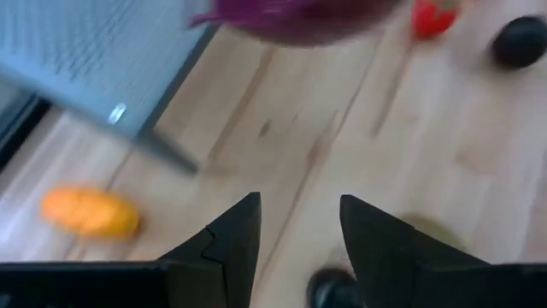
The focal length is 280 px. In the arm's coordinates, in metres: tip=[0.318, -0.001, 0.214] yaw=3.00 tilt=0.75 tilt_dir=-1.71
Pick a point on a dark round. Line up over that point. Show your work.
Dark round: at (519, 41)
Spot straight below the gripper: (288, 249)
Gap right in the image: about 0.265 m
Gap up in the image: about 0.216 m
Image right, in the arm's axes = (cos(yaw), sin(yaw)) = (cos(3.00), sin(3.00)) = (-0.990, 0.141)
Image up, in the arm's axes = (-sin(yaw), cos(yaw)) = (-0.141, -0.990)
Move = gap right * image right + gap up * image up = 0.265 * (-0.990, 0.141) + 0.216 * (-0.141, -0.990) = (-0.293, -0.176) m
Target = tip + move = (0.318, -0.001) + (-0.293, -0.176) = (0.025, -0.177) m
Length of the move = sqrt((-0.293)^2 + (-0.176)^2) = 0.342 m
Lined up before the move (within 0.02 m)? 0.342 >= 0.02, so no
